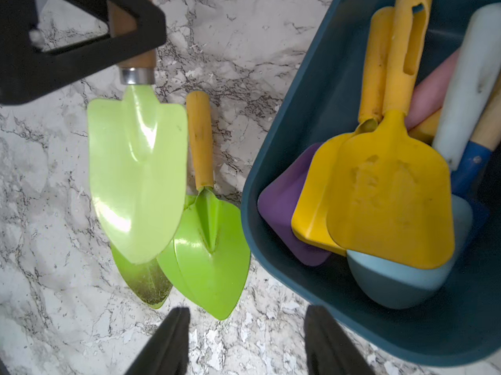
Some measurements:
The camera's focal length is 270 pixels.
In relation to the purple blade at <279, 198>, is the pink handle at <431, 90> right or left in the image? right
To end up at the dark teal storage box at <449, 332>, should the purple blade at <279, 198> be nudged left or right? right
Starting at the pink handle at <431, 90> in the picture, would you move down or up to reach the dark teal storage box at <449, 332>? down
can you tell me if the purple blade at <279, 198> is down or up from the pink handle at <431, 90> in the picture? down
